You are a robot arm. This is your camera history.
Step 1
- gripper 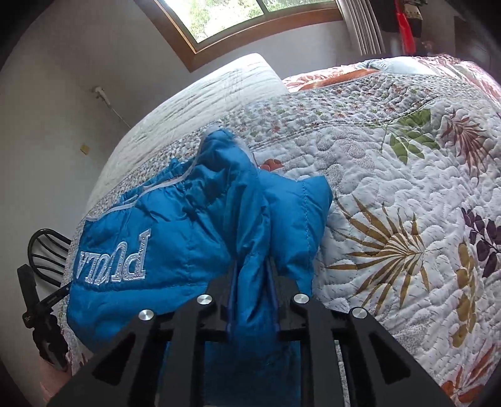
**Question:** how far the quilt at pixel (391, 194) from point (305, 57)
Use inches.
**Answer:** 68.2 inches

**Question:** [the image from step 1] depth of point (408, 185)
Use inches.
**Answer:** 5.8 inches

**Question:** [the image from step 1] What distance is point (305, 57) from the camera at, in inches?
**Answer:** 47.3 inches

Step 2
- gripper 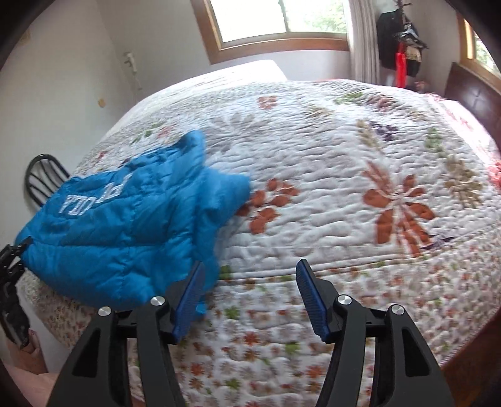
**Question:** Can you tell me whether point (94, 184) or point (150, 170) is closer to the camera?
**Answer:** point (150, 170)

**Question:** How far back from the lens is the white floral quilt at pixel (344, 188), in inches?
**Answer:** 8.3 inches

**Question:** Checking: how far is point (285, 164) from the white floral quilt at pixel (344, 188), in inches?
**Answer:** 3.5 inches

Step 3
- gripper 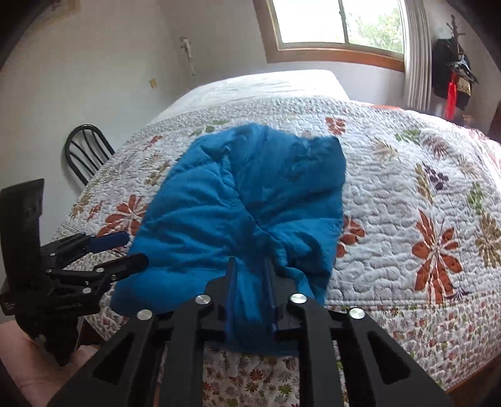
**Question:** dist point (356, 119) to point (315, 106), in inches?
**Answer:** 5.6 inches

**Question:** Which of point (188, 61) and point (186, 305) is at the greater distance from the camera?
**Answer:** point (188, 61)

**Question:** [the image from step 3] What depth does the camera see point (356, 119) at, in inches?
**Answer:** 16.4 inches

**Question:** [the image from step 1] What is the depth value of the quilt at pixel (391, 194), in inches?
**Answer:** 5.7 inches

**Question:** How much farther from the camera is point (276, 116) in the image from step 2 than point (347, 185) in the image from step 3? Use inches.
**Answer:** 3.0 inches

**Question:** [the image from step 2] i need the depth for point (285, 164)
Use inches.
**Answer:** 10.1 inches

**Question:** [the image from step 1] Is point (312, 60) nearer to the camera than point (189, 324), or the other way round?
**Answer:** point (189, 324)

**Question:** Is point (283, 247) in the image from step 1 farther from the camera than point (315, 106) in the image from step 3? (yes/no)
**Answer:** no

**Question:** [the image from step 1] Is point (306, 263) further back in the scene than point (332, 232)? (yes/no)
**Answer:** no

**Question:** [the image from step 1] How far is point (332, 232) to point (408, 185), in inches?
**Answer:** 4.0 inches

